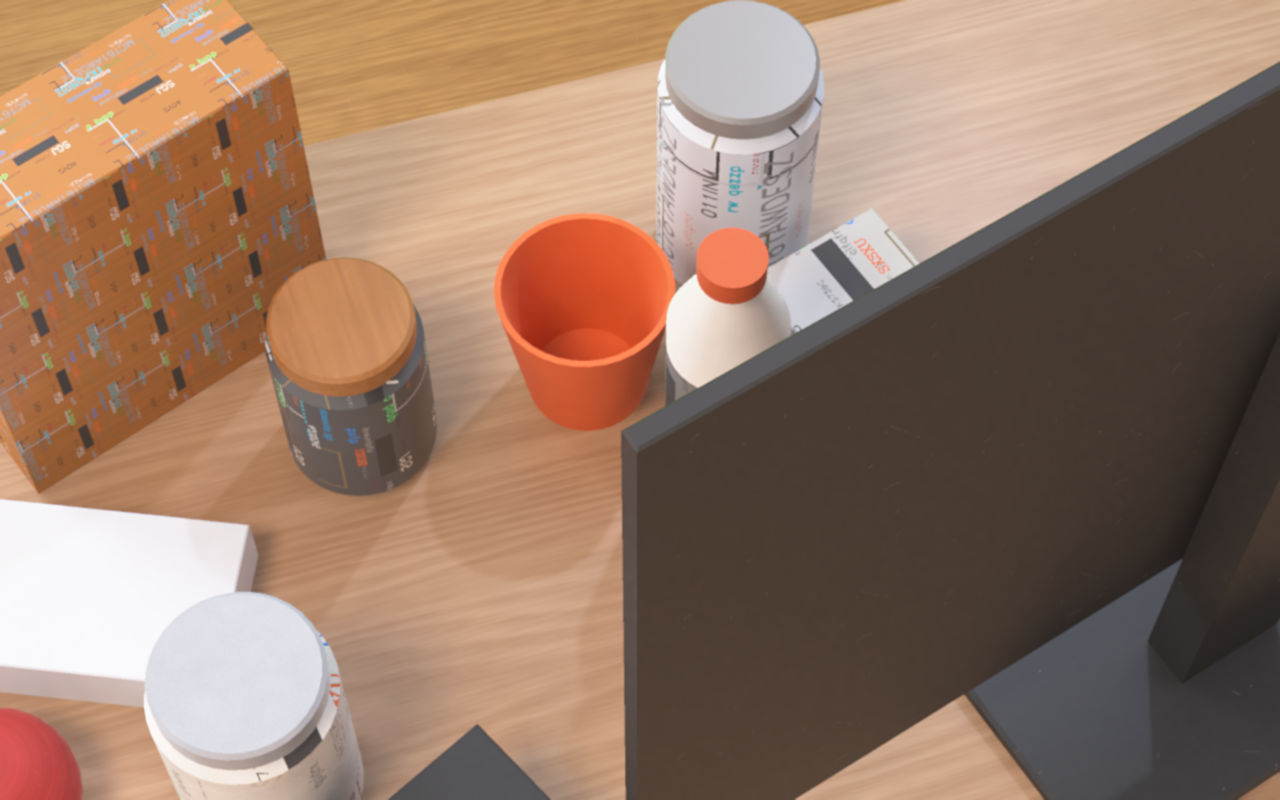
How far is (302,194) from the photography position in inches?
45.11

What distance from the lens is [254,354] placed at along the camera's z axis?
122.0cm

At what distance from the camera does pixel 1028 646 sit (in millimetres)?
1039

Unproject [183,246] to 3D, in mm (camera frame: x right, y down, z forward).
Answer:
(-202, -68, 1115)

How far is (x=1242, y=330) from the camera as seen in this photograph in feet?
2.896

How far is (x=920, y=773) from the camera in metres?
1.118

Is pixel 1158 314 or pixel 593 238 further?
pixel 593 238

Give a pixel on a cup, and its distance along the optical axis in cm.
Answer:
(585, 315), 121.9 cm

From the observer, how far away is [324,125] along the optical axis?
212.1 centimetres

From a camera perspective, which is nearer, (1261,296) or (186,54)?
(1261,296)

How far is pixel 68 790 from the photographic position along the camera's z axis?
106.5 centimetres

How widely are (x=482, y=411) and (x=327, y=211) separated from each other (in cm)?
14.1

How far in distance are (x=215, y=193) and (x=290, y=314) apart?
0.062 m

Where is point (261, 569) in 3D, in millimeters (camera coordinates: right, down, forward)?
(-176, 79, 1167)

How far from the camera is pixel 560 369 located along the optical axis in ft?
3.717

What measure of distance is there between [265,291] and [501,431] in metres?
0.130

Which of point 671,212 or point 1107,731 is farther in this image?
point 671,212

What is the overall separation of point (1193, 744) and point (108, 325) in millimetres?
517
